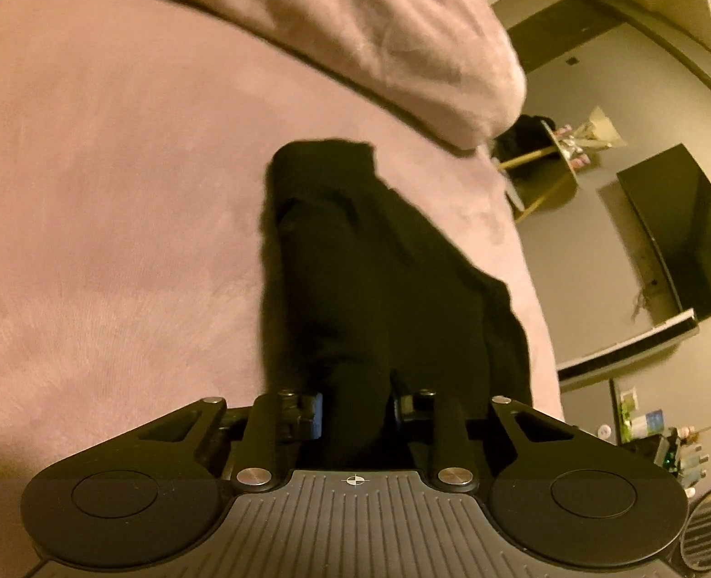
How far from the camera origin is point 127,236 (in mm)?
124

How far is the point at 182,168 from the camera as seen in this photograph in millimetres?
157

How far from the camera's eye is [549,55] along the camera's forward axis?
2.16 metres

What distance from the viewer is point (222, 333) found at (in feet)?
0.46

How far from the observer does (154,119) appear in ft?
0.50

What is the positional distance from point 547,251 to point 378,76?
1.92 m

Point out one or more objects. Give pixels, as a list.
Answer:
- black garment [376, 276]

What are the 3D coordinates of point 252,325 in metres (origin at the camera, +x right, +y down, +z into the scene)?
(-0.048, 0.017, 0.154)

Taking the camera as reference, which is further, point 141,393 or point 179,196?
point 179,196

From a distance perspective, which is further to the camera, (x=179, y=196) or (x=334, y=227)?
(x=334, y=227)

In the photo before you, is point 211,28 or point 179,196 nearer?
point 179,196

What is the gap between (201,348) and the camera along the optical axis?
132 millimetres

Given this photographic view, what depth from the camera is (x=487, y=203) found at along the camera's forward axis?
19.15 inches

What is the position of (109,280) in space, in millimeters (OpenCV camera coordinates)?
(-99, -4, 112)

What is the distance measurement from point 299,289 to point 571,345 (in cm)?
188.3

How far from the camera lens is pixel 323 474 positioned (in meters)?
0.06

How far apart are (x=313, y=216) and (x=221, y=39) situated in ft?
0.67

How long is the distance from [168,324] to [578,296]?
2.02 metres
